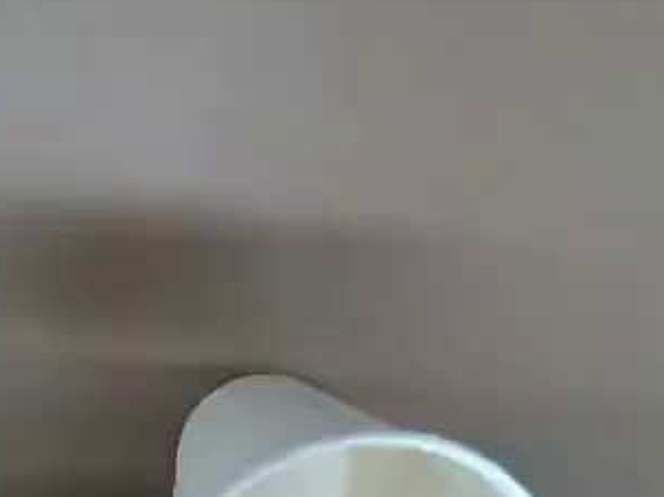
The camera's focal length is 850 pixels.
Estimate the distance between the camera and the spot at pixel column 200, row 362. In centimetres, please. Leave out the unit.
24.2
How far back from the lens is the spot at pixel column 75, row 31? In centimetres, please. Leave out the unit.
22.7
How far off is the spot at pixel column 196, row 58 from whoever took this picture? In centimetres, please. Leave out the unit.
23.6
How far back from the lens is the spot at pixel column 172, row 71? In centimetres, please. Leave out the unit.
23.4
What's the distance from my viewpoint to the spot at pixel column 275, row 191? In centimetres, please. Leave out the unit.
24.4
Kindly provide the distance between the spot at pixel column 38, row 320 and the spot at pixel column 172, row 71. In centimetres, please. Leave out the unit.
7.9
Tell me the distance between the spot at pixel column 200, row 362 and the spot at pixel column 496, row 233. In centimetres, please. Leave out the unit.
9.5
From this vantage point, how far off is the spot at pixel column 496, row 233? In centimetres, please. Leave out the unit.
26.1
